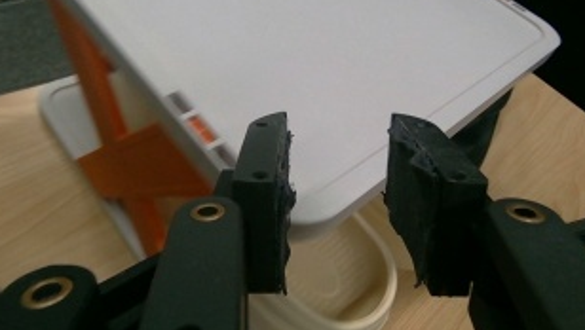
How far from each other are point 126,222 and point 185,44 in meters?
0.16

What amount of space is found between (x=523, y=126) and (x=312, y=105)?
0.42 metres

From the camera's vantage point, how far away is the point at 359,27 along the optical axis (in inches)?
7.87

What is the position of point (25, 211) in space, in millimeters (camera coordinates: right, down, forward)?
(-177, 31, 277)

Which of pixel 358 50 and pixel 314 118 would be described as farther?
pixel 358 50

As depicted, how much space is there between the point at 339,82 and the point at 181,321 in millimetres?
134

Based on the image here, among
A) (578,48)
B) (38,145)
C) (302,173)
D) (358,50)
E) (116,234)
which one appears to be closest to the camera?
(302,173)

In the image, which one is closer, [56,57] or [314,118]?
[314,118]

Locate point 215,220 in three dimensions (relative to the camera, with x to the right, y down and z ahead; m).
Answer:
(-0.013, 0.009, 0.070)

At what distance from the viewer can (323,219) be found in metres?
0.12

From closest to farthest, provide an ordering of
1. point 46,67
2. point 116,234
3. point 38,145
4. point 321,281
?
point 321,281, point 116,234, point 38,145, point 46,67

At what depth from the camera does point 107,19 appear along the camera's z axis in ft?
0.51

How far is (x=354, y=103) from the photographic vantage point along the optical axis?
16.4 cm

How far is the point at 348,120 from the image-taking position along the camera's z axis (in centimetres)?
15.7

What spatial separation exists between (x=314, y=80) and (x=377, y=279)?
136mm

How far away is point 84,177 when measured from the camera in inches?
11.86

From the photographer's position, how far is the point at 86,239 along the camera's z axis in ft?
0.91

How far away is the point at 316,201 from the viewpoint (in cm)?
12.9

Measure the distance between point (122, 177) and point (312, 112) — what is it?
0.372ft

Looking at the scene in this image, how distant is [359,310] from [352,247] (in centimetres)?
3.9

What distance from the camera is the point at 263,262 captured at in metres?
0.08

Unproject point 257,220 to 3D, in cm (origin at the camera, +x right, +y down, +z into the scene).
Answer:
(-0.6, 1.0, 7.7)

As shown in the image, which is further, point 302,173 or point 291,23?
point 291,23
